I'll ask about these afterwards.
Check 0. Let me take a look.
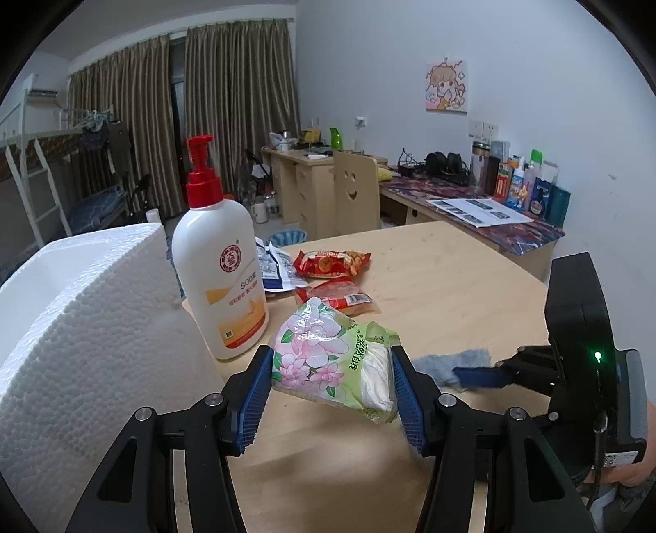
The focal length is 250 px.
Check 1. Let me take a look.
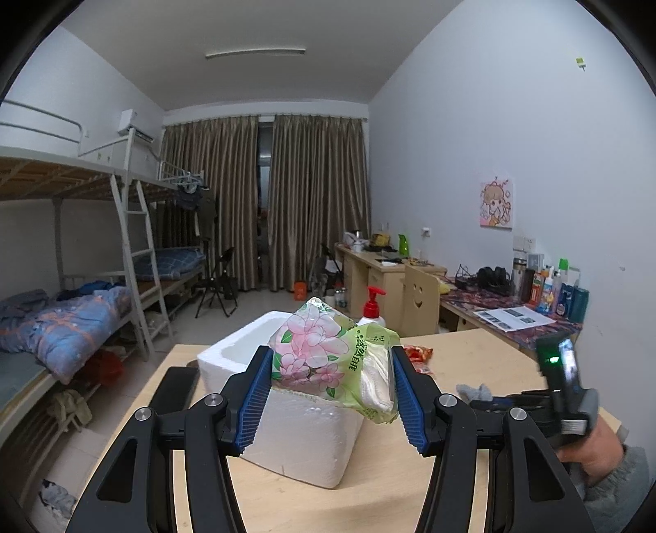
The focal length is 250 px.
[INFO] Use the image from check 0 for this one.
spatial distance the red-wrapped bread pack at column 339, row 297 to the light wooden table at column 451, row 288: 16.9 centimeters
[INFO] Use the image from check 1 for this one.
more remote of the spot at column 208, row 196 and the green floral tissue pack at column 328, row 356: the spot at column 208, row 196
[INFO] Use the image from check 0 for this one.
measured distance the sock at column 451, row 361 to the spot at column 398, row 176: 91.9 centimeters
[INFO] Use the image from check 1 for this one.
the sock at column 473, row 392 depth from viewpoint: 32.5 centimeters
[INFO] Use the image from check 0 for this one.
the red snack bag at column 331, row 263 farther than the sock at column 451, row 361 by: 11.1 centimeters
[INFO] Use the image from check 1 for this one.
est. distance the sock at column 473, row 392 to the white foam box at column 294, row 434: 28.2 centimeters
